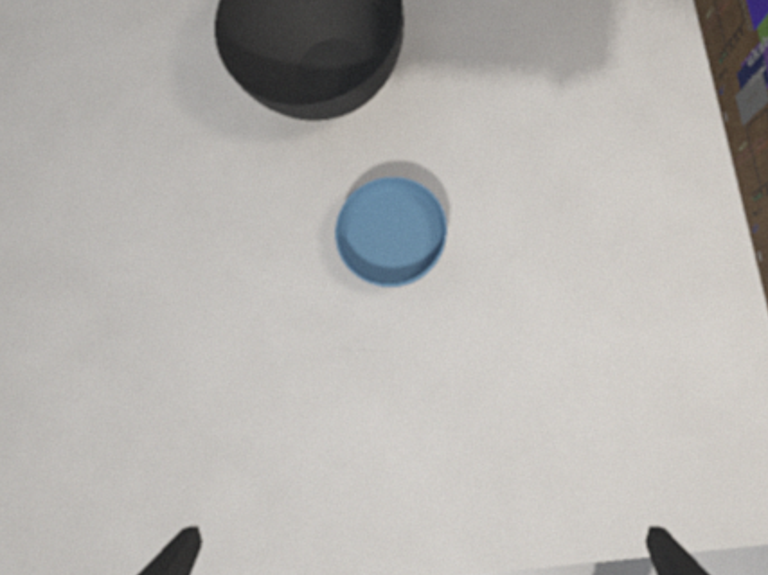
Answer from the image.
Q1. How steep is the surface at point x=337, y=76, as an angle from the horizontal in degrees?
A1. About 0°.

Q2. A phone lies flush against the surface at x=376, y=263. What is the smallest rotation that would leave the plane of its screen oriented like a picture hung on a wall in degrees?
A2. About 90°.

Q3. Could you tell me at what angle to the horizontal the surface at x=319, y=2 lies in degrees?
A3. About 48°.

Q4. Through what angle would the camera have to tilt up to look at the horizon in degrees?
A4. About 75°.

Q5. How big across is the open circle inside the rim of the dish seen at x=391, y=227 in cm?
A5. About 8 centimetres.

